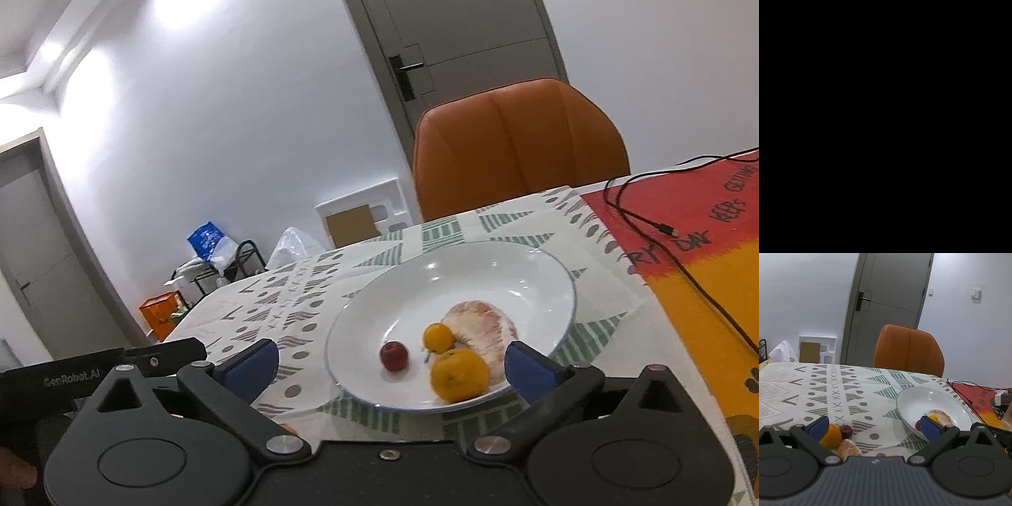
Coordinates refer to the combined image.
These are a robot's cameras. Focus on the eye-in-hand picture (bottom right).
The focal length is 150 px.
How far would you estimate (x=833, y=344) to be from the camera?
157.2 centimetres

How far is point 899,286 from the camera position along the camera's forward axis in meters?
1.45

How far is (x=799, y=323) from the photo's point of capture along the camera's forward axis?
1.35 m

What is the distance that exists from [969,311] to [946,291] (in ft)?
1.41

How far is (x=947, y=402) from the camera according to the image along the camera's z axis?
1.279ft

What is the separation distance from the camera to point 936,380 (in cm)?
58.4

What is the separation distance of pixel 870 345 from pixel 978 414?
4.854 ft

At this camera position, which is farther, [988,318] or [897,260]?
[897,260]

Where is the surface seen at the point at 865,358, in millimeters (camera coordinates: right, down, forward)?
(-253, -265, 1772)

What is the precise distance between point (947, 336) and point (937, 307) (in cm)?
39.5

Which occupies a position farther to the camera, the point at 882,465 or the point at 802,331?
the point at 802,331

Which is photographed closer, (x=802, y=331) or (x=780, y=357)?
(x=780, y=357)

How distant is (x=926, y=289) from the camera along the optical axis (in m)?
1.53

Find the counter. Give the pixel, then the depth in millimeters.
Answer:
[779, 389], 300 millimeters

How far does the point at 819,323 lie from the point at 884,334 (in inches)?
43.42

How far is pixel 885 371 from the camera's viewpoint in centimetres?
54.3

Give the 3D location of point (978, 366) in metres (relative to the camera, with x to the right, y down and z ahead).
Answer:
(0.702, -0.102, 0.928)

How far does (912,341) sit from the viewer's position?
33.01 inches
